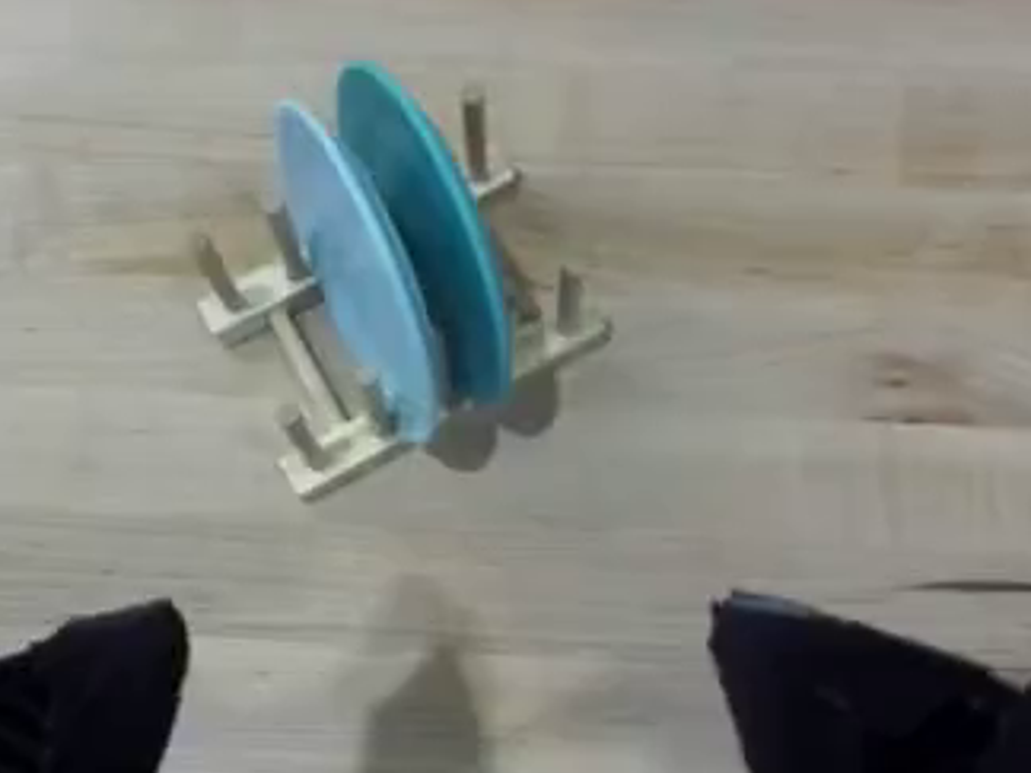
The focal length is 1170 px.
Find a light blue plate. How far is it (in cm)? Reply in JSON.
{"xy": [351, 243], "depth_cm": 34.8}
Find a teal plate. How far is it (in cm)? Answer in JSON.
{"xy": [396, 141], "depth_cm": 33.4}
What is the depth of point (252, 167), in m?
0.450
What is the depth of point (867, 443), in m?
0.417
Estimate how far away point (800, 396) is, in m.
0.422
